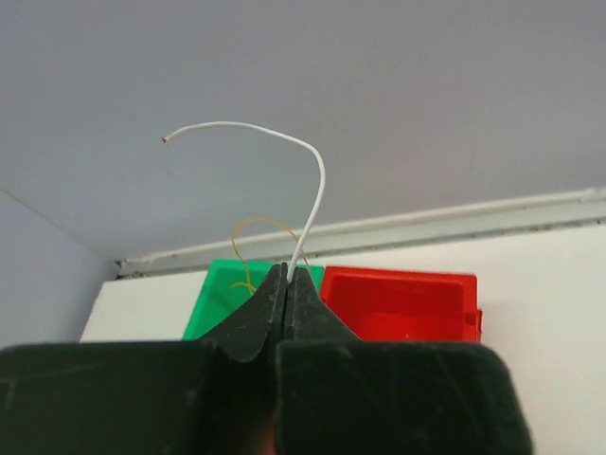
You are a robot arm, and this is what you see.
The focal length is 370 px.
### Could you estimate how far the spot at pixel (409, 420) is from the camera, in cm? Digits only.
3.0

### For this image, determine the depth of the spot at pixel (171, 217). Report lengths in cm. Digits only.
46.4

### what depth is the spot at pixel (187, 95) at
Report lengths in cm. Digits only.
30.5

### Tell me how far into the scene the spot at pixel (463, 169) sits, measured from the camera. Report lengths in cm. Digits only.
35.3

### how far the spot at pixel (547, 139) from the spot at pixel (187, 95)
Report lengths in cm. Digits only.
30.7

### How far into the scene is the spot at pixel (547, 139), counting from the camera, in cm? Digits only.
31.4

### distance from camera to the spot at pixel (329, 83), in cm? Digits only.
28.6

